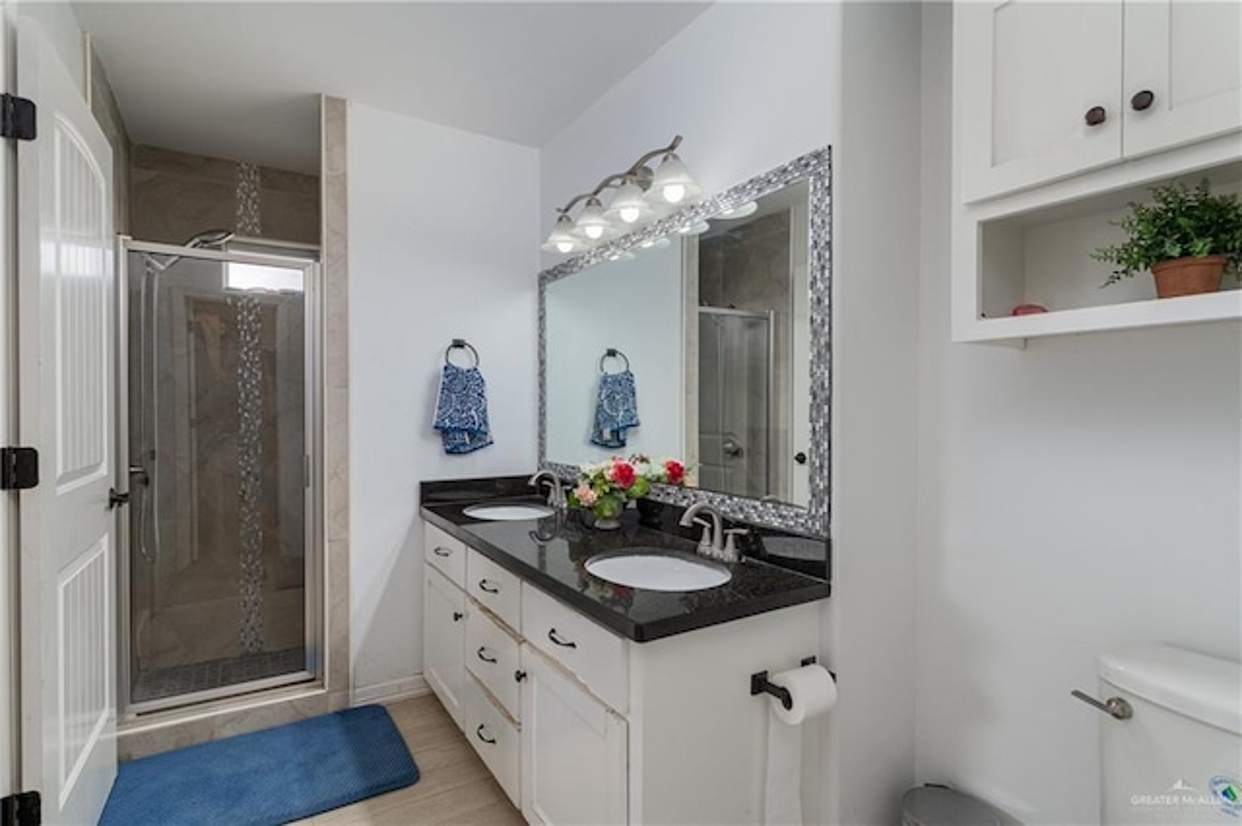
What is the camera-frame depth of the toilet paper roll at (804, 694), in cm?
136.1
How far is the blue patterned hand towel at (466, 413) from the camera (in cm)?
264.5
